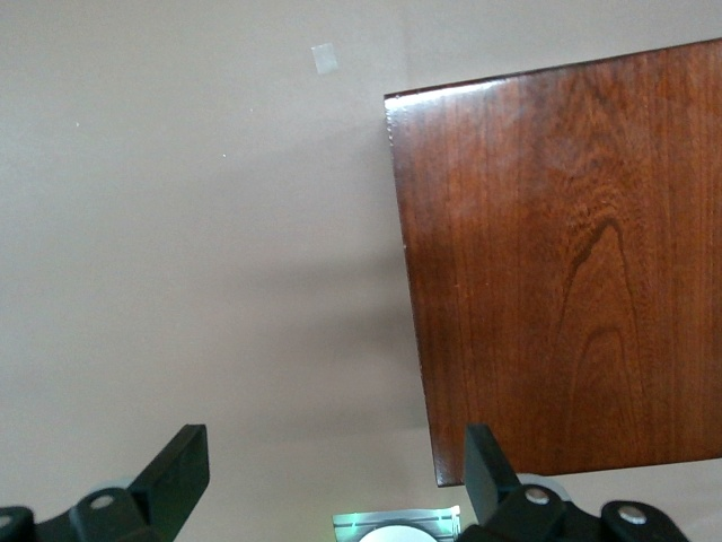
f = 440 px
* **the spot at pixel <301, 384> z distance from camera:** 61.1 cm
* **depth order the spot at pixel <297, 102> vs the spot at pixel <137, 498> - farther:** the spot at pixel <297, 102>
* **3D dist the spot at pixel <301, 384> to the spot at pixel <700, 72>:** 53.3 cm
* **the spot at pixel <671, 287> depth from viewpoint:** 34.4 cm
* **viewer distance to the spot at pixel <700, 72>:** 30.3 cm
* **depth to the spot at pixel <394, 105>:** 31.6 cm
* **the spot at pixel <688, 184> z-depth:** 32.2 cm
